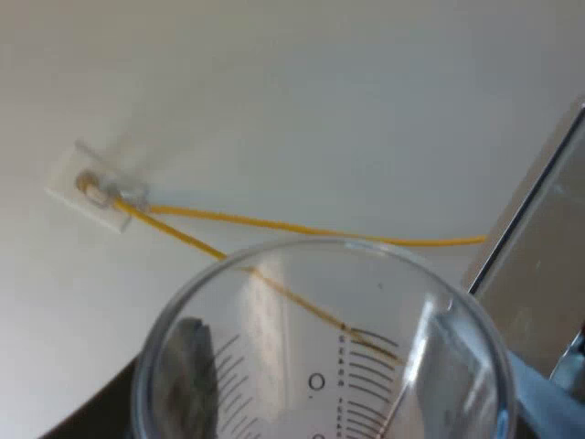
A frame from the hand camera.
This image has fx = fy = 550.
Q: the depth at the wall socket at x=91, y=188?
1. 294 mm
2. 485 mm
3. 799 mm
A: 3
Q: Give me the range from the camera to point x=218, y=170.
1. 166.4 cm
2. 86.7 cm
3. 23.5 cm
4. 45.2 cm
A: 2
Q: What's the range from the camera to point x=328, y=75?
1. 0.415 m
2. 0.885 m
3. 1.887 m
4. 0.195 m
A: 2
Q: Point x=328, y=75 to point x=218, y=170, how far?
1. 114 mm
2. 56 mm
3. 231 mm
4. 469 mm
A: 3
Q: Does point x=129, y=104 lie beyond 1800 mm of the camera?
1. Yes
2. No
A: 2
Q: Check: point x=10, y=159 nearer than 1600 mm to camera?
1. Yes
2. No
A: 1
